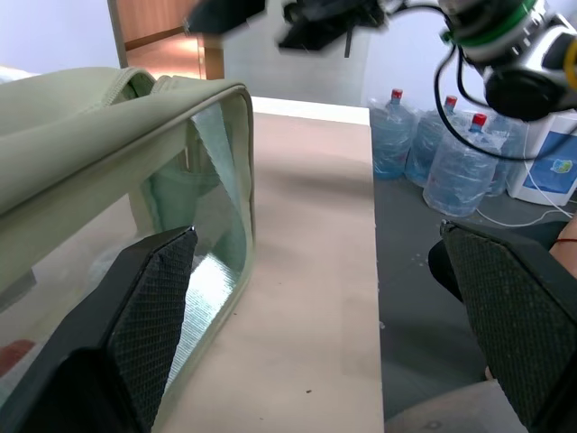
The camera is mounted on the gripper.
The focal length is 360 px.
- What's the z-distance of the spot at (527, 244) from the camera?
A. 1.9 inches B. 3.0 inches
- B
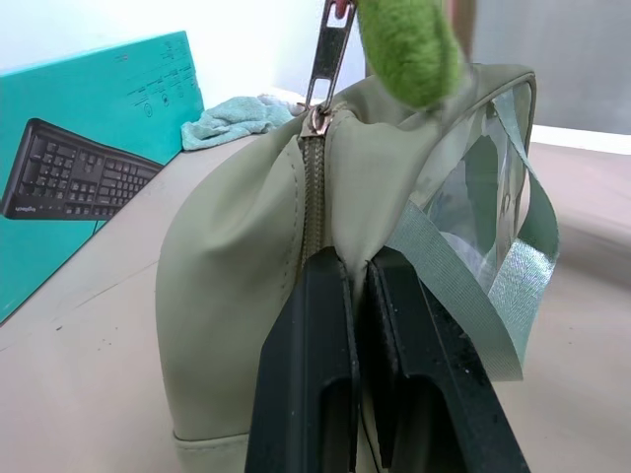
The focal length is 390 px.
- What's the z-distance of the spot at (123, 360) from the camera?
A. 9.7 inches B. 16.5 inches
- A
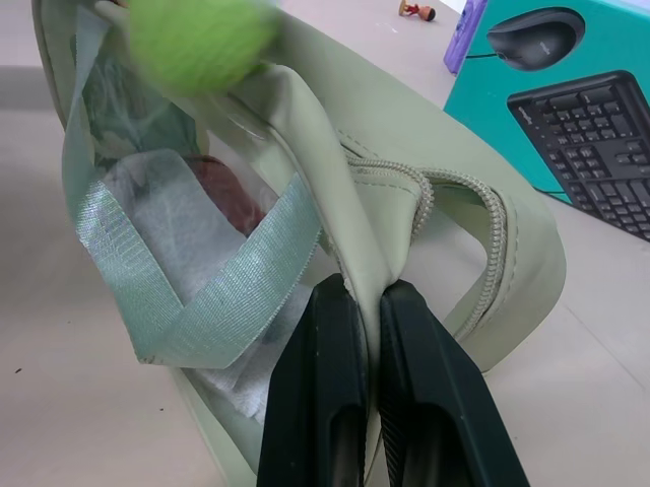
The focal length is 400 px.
- What's the z-distance of the spot at (609, 224) from the camera?
A. 14.9 inches B. 4.0 inches C. 2.1 inches D. 7.7 inches
- A
